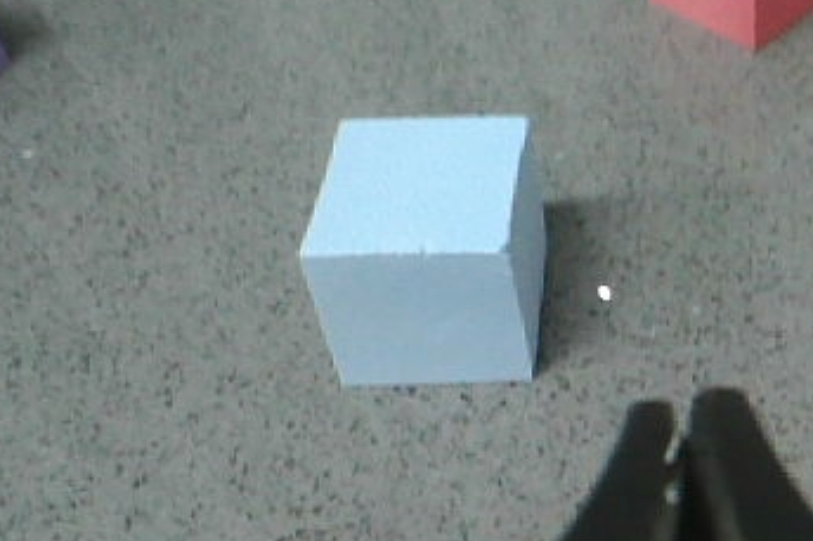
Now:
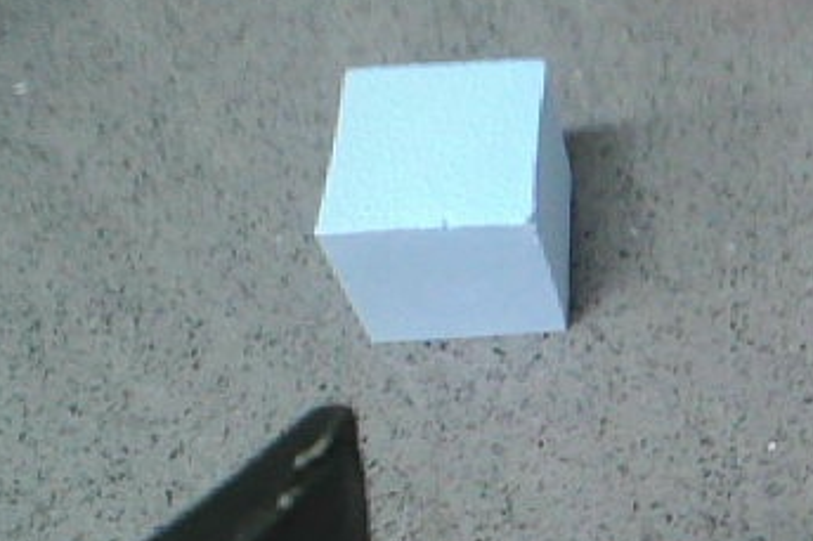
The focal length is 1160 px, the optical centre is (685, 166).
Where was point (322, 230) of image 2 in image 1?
[307, 255]
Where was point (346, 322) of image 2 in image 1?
[319, 367]
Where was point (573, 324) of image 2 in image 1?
[539, 374]
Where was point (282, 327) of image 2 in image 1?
[256, 369]
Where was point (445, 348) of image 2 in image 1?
[413, 393]
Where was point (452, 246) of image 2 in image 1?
[427, 276]
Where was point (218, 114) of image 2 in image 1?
[214, 181]
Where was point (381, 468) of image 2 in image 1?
[341, 501]
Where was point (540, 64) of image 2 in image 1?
[522, 121]
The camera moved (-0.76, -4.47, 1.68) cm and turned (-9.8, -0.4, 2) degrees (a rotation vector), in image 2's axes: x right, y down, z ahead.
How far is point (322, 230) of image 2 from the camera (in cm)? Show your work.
Same point in image 1: (307, 255)
Lens distortion: small
Without the rotation = (307, 255) rotated by (9.8, 0.4, -2) degrees = (316, 69)
Parallax in y = 69 - 230 = -161 px
Pixels from centre = 69 - 166 = -97 px
Depth = (focal length * move down - pixels from centre * move ahead) / parallax = (1160 * (-4.47) - (-97) * 1.68) / (-161) = (-5185.2 - (-162.96)) / (-161) = -5022.24 / (-161) = 31.2 cm
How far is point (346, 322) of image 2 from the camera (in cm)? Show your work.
Same point in image 1: (319, 367)
Lens distortion: small
Without the rotation = (319, 367) rotated by (9.8, 0.4, -2) degrees = (337, 179)
Parallax in y = 179 - 322 = -143 px
Pixels from centre = 179 - 166 = 13 px
Depth = (focal length * move down - pixels from centre * move ahead) / parallax = (1160 * (-4.47) - 13 * 1.68) / (-143) = (-5185.2 - 21.84) / (-143) = -5207.04 / (-143) = 36.4 cm
